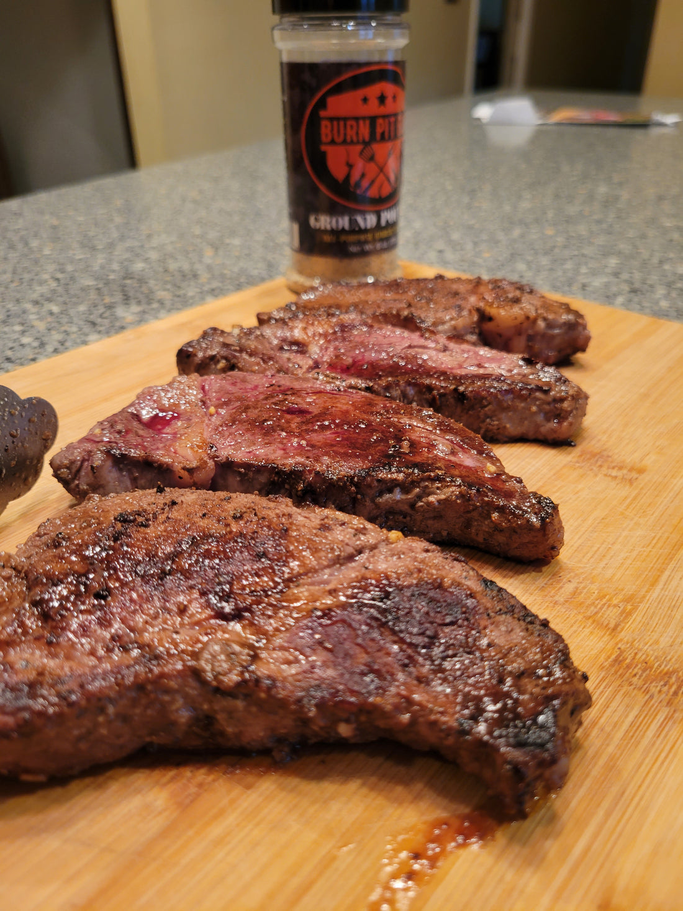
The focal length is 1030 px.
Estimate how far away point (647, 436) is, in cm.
35.7
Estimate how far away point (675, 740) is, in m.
0.265
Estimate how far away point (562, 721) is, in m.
0.257
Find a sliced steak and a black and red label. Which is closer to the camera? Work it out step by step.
Sliced steak: at (317, 459), depth: about 31.3 cm
Black and red label: at (344, 155), depth: about 41.3 cm
Depths: 31.3 < 41.3
Answer: sliced steak
